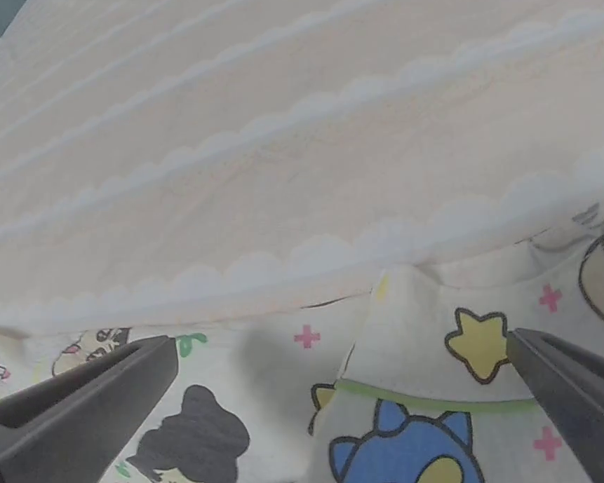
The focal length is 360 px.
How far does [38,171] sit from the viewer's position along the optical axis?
279 millimetres

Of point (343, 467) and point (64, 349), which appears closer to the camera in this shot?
point (343, 467)

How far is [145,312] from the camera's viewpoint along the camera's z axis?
0.556 ft

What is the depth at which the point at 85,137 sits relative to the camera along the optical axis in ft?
0.861

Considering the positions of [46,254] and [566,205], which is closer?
[566,205]

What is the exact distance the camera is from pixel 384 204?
0.455ft

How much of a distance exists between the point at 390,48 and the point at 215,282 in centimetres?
14.2

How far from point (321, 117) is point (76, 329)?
0.173 m

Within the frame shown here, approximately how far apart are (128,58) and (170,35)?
5.1cm

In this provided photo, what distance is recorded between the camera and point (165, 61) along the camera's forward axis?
25.3cm

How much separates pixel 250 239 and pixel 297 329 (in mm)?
45

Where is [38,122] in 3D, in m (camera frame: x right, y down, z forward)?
(-0.281, -0.111, 0.325)

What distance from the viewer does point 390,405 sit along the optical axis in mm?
109

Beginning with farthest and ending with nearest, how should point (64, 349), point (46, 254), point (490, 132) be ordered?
point (46, 254) > point (64, 349) > point (490, 132)

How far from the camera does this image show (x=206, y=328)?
0.151m

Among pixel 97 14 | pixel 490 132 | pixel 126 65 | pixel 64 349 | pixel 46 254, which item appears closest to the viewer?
pixel 490 132

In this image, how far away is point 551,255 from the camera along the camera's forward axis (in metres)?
0.107

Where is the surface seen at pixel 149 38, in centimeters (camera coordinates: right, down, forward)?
(-14.5, -17.8, 28.7)

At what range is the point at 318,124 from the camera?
0.166 m

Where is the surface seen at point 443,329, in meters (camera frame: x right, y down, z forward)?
(0.044, 0.029, 0.113)

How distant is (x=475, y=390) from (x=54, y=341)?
20.9 cm

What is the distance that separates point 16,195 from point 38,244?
9.3 cm
